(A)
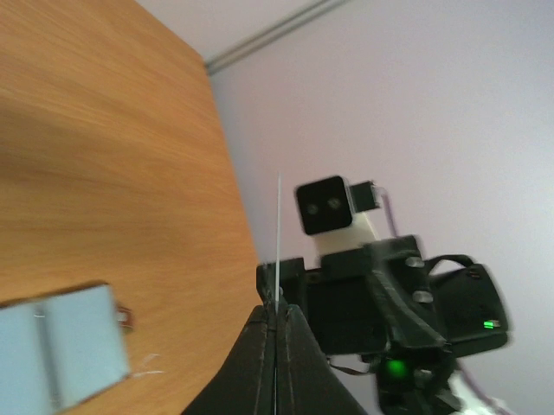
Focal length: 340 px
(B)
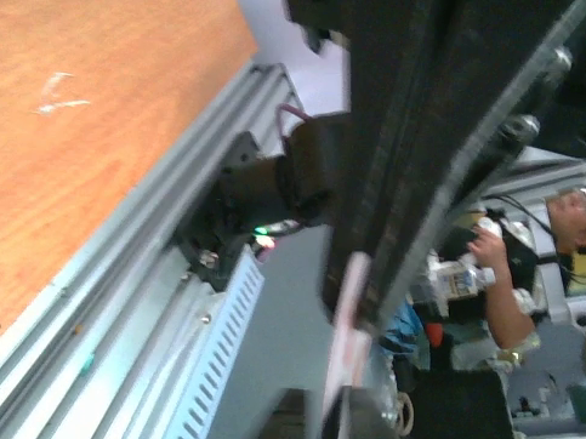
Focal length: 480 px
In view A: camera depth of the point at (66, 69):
426 mm.
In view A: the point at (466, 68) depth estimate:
665 mm.
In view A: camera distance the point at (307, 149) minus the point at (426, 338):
593 mm.
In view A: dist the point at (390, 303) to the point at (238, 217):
573 mm.
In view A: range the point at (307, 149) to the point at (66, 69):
489 mm.
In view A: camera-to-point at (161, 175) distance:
531 mm.
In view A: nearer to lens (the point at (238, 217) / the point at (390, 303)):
The point at (390, 303).
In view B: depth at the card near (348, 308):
84 mm.
